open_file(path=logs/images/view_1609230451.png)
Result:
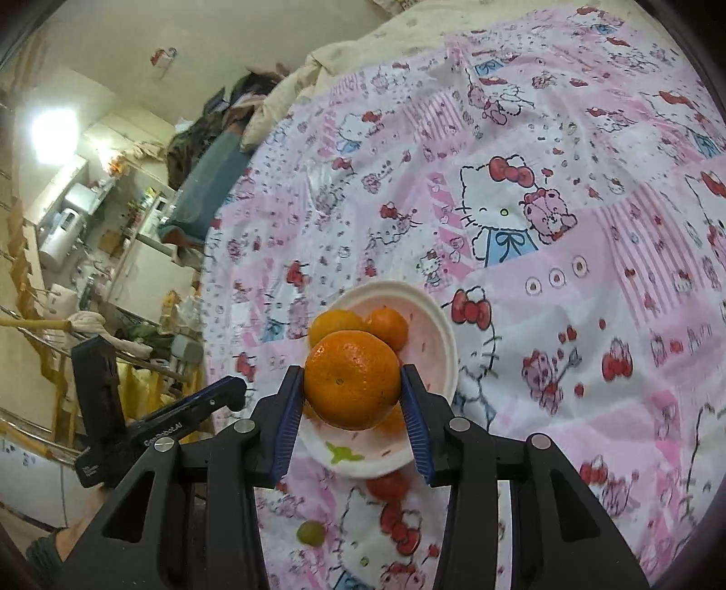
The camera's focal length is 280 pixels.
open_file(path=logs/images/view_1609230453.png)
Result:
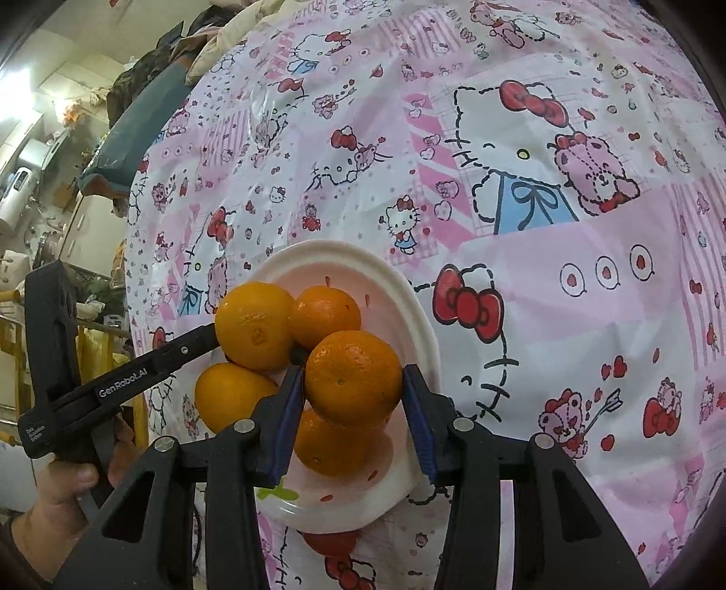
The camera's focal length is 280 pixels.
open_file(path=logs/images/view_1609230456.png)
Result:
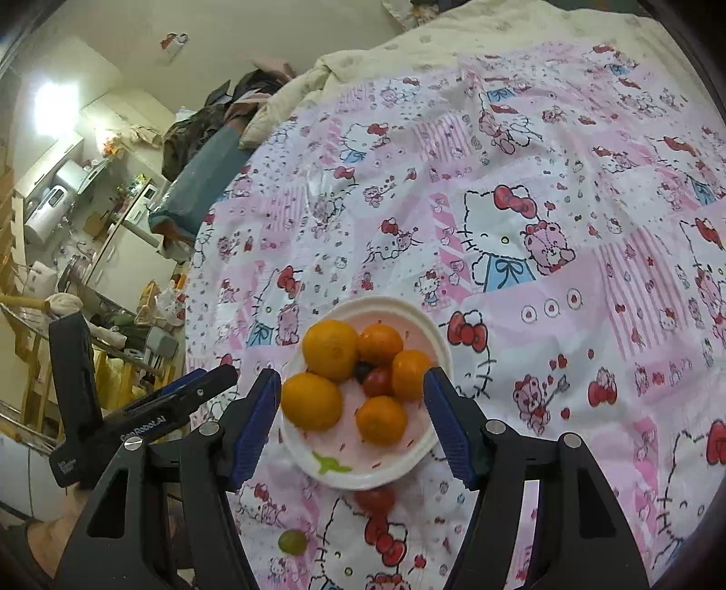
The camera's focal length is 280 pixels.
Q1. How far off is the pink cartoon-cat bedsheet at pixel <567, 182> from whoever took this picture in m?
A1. Around 0.216 metres.

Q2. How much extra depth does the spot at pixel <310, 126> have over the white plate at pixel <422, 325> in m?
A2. Around 0.332 metres.

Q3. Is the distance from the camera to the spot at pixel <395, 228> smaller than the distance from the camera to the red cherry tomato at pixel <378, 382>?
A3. No.

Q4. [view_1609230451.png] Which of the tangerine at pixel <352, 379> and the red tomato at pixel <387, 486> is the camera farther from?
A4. The red tomato.

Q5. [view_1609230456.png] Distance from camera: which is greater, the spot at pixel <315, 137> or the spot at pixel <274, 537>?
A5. The spot at pixel <315, 137>.

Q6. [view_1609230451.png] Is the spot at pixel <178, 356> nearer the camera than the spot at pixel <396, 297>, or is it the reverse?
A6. The spot at pixel <396, 297>.

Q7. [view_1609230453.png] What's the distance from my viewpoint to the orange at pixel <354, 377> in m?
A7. Around 0.101 metres.

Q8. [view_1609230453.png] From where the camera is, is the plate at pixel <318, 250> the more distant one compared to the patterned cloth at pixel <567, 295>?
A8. Yes.

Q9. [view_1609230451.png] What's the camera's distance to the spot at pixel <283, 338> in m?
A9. Around 0.374 metres.

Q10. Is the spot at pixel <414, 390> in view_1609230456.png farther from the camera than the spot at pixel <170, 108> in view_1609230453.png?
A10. No.

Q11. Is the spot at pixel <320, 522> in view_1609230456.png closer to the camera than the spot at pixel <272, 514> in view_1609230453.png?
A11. No.

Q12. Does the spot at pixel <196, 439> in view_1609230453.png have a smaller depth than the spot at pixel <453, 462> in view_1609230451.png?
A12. No.

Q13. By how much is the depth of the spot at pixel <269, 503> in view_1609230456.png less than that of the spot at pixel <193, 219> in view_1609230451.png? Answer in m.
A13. 0.256 metres.

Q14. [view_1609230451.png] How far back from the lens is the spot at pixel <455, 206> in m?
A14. Around 0.280 metres.

